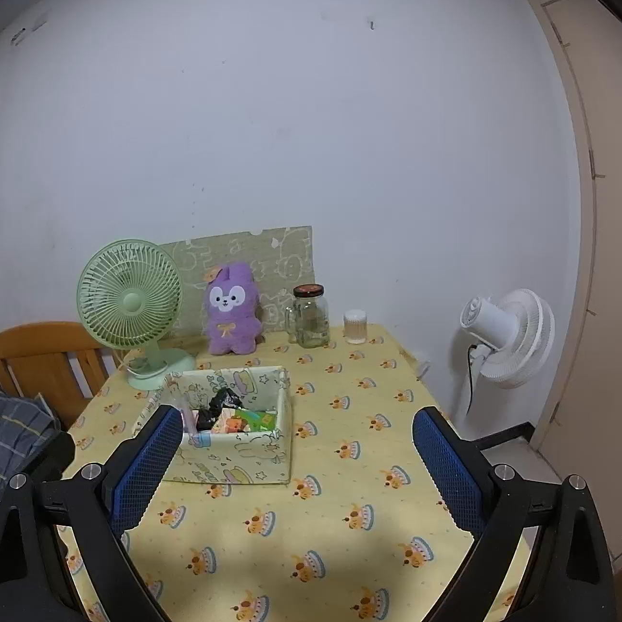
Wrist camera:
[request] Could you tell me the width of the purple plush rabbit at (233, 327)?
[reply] 11.9 cm
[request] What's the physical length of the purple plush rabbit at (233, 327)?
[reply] 22.4 cm
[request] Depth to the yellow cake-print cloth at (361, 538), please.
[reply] 26.1 cm
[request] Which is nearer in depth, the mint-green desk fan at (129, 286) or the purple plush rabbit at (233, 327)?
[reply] the mint-green desk fan
